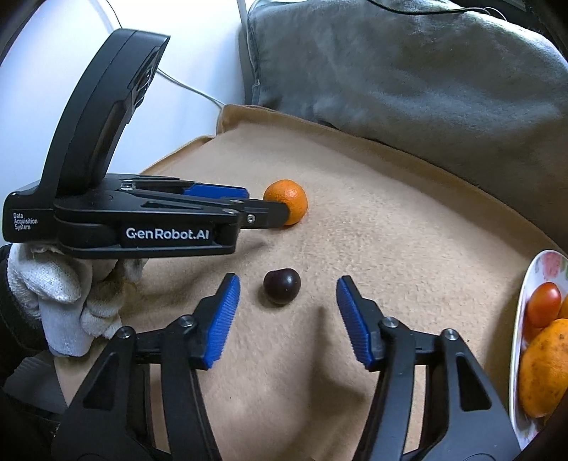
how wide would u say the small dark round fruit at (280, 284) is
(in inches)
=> ~0.9 inches.
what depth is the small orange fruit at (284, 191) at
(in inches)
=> ~6.6 inches.
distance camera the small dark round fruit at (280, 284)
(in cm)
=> ~13.2 centimetres.
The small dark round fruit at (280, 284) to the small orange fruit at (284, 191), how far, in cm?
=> ~7.2 centimetres.
